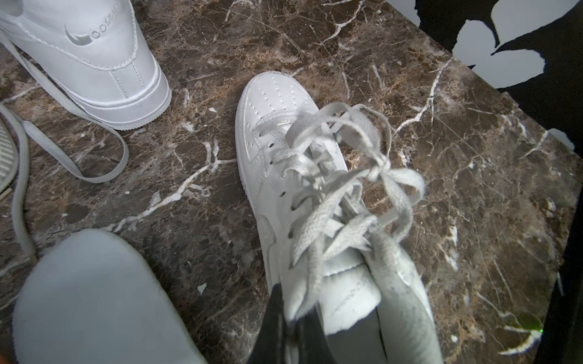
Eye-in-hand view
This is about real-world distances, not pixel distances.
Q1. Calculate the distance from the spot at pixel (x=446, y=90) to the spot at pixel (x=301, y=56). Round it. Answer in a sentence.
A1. The actual distance between the spot at pixel (x=446, y=90) and the spot at pixel (x=301, y=56) is close to 0.22 m.

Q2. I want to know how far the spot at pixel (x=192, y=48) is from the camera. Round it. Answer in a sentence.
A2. The spot at pixel (x=192, y=48) appears at a camera distance of 0.25 m.

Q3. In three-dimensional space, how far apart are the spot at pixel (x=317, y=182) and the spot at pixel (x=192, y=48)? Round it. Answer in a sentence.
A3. The real-world distance between the spot at pixel (x=317, y=182) and the spot at pixel (x=192, y=48) is approximately 0.25 m.

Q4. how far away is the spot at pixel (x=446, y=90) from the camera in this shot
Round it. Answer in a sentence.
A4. The camera sees the spot at pixel (x=446, y=90) at a depth of 0.30 m.

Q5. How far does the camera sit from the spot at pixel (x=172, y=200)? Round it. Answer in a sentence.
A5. The depth of the spot at pixel (x=172, y=200) is 0.19 m.

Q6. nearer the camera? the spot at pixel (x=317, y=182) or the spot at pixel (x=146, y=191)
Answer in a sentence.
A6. Looking at the spot at pixel (x=317, y=182) and the spot at pixel (x=146, y=191), the camera sits closer to the spot at pixel (x=317, y=182).

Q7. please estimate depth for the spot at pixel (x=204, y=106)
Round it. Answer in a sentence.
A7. From the viewpoint of this photo, the spot at pixel (x=204, y=106) is 0.22 m away.

